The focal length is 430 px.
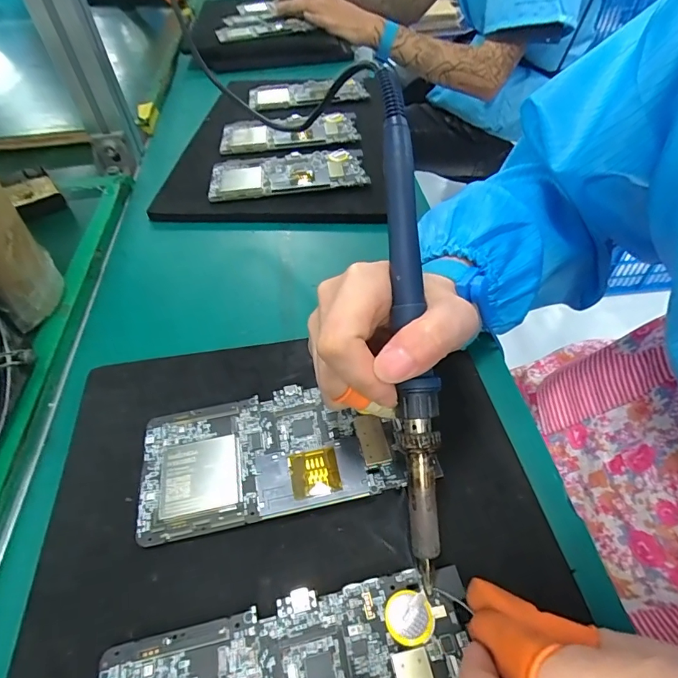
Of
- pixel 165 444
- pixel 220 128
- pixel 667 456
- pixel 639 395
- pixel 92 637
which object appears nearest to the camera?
pixel 92 637

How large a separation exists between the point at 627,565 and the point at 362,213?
1.092 ft

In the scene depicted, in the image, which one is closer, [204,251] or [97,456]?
[97,456]

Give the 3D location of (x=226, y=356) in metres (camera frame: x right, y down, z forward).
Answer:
(-0.076, 0.012, 0.290)

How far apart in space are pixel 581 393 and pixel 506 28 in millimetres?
634

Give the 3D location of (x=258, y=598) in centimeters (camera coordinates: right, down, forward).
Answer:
(-3.7, 11.9, 19.8)

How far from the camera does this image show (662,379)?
310mm

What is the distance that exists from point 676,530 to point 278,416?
251 mm

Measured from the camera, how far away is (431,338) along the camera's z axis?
0.578 ft

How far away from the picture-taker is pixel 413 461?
7.46 inches

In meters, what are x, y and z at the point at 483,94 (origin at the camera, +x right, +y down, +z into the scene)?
(0.257, -0.435, 0.764)

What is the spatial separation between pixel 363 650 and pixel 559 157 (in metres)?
0.303

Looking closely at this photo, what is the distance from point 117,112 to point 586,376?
53.8 cm

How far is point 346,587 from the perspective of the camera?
193mm

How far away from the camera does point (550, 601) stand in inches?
7.52

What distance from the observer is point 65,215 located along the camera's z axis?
404 millimetres

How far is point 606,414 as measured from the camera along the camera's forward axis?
338 millimetres

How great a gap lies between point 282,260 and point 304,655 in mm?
300

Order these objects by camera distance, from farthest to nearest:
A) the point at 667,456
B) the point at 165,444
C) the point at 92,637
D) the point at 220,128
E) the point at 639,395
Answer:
the point at 220,128
the point at 639,395
the point at 667,456
the point at 165,444
the point at 92,637

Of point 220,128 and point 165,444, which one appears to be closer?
point 165,444

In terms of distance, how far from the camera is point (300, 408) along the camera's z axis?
0.254 m

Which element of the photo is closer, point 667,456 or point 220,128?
point 667,456

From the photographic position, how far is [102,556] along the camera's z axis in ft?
0.684
